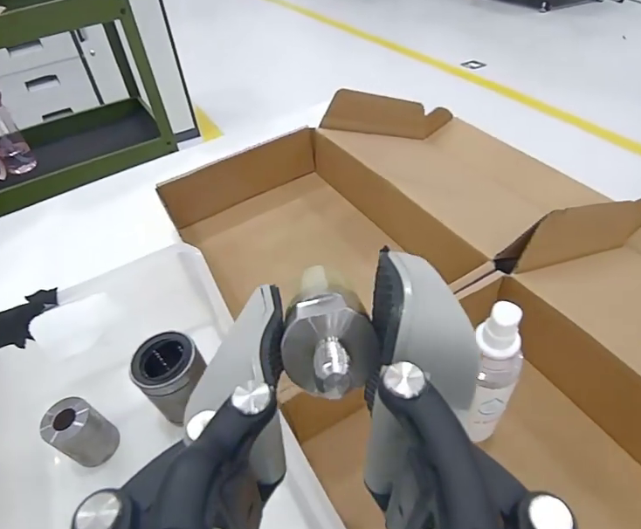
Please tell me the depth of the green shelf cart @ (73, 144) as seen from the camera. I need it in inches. 45.0 in
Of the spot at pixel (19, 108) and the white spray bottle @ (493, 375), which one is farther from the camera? the spot at pixel (19, 108)
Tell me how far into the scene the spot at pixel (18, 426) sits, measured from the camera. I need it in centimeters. 36.8 cm
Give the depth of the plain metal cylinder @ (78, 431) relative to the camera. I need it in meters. 0.306 m
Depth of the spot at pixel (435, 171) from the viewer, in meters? 0.512 m
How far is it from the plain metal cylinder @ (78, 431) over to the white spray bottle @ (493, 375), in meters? 0.295 m
